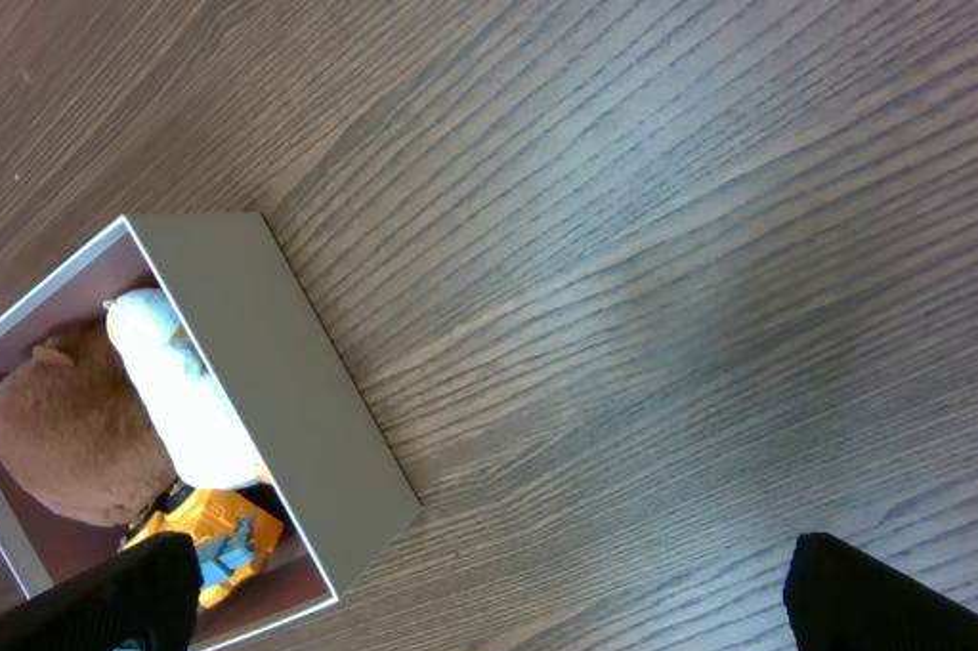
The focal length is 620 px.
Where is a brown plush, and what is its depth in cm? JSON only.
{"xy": [79, 445], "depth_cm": 31.9}
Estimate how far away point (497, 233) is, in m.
0.31
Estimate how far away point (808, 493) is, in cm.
28.5
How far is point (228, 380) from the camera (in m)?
0.27
